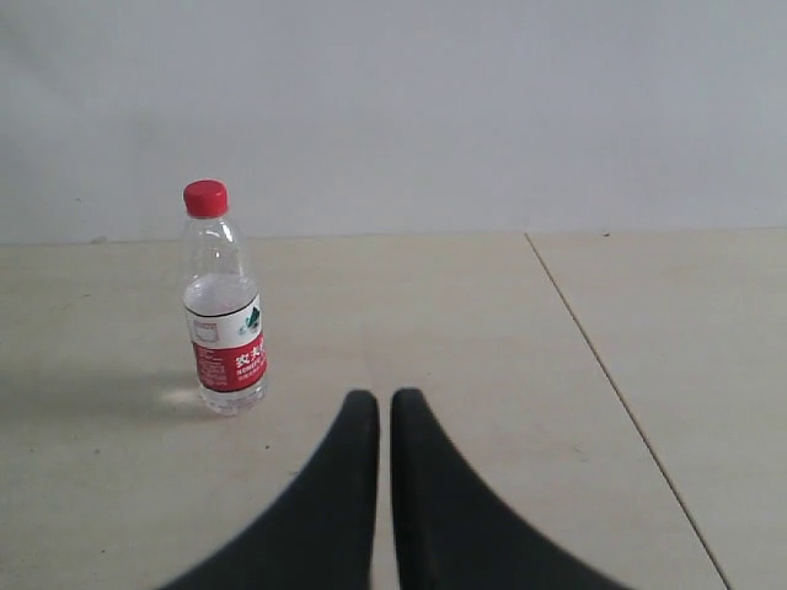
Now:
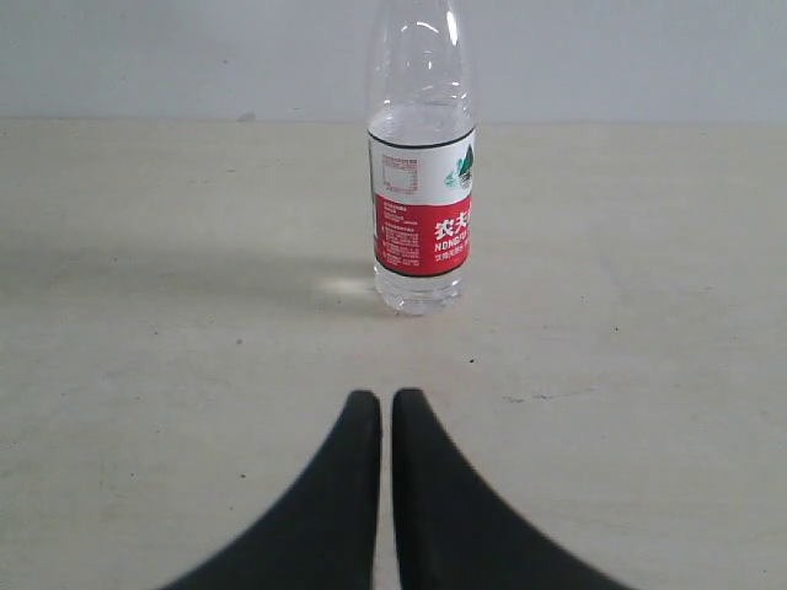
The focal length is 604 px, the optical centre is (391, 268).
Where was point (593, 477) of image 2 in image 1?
hidden
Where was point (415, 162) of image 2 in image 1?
[215, 325]
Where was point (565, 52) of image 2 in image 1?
[350, 188]
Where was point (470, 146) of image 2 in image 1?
[254, 307]
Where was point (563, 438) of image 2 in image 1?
hidden
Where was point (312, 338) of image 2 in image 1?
[153, 442]
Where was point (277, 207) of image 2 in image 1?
[126, 328]
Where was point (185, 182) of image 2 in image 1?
[46, 310]
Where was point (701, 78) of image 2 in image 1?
[449, 203]
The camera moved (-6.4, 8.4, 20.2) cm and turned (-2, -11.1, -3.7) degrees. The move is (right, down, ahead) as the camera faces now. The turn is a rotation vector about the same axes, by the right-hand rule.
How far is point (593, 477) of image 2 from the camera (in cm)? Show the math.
In image 1: hidden, so can't triangulate
Depth ≈ 31.1 cm
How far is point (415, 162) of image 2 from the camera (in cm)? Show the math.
In image 1: (215, 325)
Lens distortion: small
Without the rotation = (215, 325) rotated by (2, 11.1, 3.7) degrees = (334, 295)
Shift in y = 295 - 162 = 133 px
Pixels from centre = 295 - 268 = 27 px
Depth = (focal length × move down - pixels from centre × move ahead) / shift = (604 × 8.4 - 27 × 20.2) / 133 = (5073.6 - 545.4) / 133 = 4528.2 / 133 = 34.0 cm
